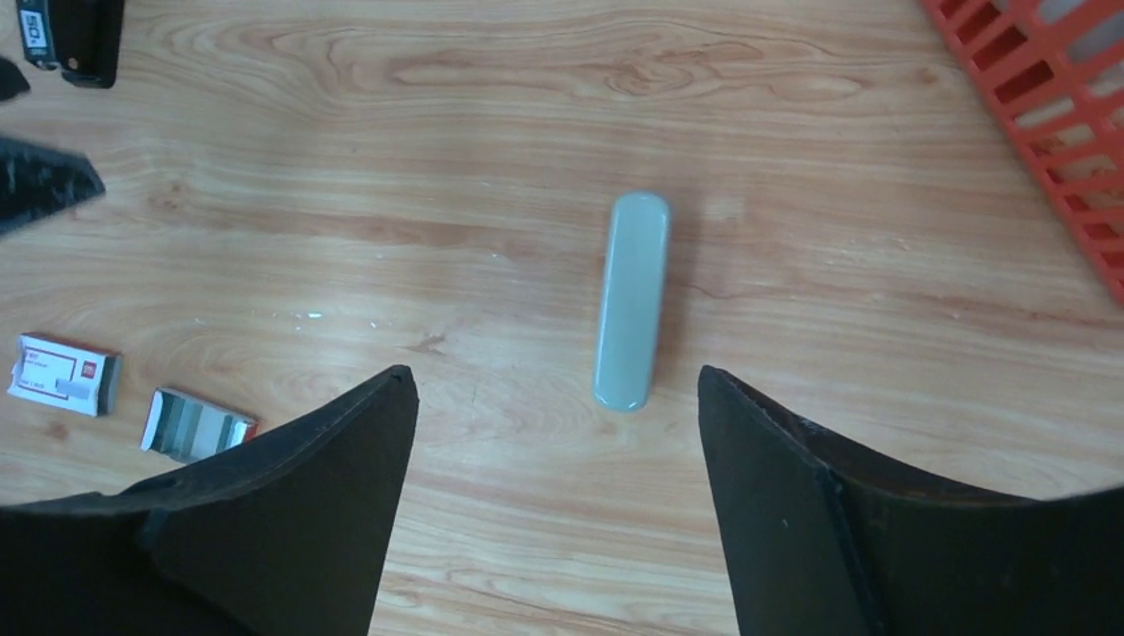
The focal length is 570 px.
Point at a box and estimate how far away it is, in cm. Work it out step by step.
Pixel: (64, 374)
Opposite edges: (58, 406), (73, 345)
Span in the image = sqrt((73 - 58)^2 + (406 - 345)^2) = 63 px
Physical span: about 3.9 cm
Distance from the camera = focal length * physical span / span in the image = 570 * 3.9 / 63 = 35.3 cm
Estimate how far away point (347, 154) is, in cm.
33.5
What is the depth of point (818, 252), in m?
0.290
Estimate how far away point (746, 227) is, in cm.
29.6
